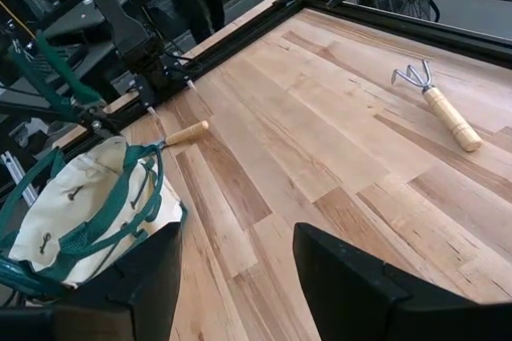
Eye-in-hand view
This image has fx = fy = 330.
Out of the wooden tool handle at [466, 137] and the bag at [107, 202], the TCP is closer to the bag.
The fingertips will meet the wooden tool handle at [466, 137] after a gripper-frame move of 24.9 cm right, 2.0 cm down and 22.8 cm forward.
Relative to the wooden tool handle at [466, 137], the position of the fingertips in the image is lower.
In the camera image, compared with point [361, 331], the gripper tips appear higher.
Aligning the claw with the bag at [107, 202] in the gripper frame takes 11.5 cm left and 7.9 cm down.
